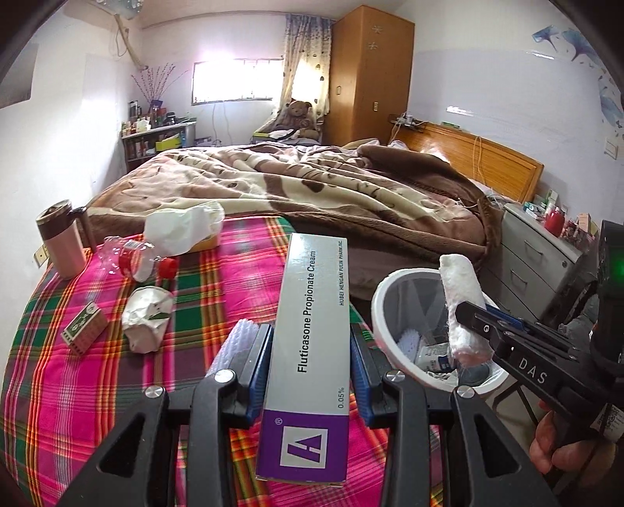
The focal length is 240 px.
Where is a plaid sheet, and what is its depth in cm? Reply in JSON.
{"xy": [242, 273], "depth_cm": 34.1}
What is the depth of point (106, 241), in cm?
28.1
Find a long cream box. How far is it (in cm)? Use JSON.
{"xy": [309, 339], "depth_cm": 10.2}
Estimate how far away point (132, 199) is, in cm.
60.3
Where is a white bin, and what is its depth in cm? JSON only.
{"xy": [384, 307], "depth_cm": 32.6}
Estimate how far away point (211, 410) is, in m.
0.058
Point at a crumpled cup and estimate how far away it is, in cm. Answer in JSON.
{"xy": [146, 318], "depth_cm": 21.8}
